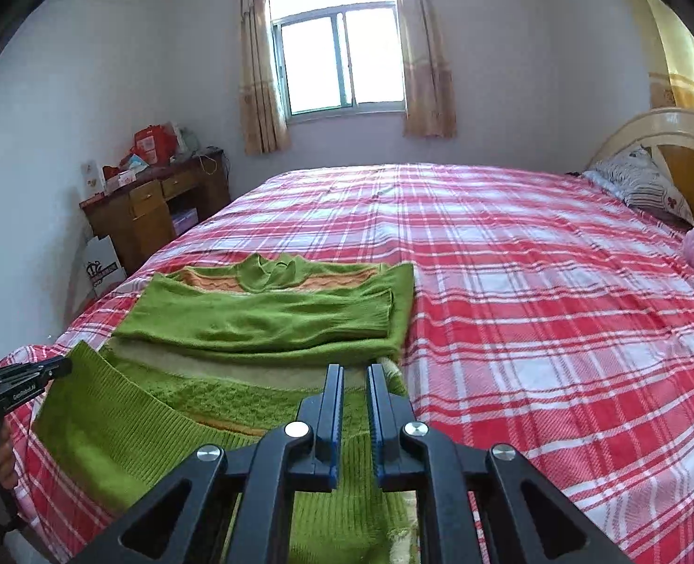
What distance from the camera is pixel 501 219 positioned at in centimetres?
55.9

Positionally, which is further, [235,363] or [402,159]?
[402,159]

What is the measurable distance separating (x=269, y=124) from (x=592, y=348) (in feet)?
7.623

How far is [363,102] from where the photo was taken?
193.5 centimetres

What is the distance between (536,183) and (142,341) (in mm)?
1266

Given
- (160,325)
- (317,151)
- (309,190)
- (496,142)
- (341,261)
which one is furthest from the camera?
(317,151)

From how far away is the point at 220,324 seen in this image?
0.322m

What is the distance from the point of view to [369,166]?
1295mm

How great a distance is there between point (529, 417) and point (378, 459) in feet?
0.637

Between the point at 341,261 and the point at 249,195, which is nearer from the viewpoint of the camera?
the point at 341,261

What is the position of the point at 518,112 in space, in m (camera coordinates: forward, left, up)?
(1.608, -1.278, 1.311)

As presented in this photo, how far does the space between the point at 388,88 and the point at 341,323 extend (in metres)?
2.212

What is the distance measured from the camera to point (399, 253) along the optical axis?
0.441 meters

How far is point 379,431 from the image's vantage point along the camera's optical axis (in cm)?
7.4

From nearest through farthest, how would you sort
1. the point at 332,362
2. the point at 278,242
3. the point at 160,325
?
the point at 332,362 < the point at 160,325 < the point at 278,242

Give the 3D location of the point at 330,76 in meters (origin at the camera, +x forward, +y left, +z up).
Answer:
(1.853, 0.134, 1.627)

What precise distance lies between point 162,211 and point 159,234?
0.154m

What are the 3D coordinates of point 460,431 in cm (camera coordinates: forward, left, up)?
(18.8, -8.8, -11.5)

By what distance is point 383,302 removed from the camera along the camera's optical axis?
0.301 metres

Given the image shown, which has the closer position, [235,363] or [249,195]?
[235,363]

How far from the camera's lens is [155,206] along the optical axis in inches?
58.61

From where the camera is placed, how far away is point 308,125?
6.617 ft

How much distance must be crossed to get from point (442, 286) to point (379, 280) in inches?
3.35
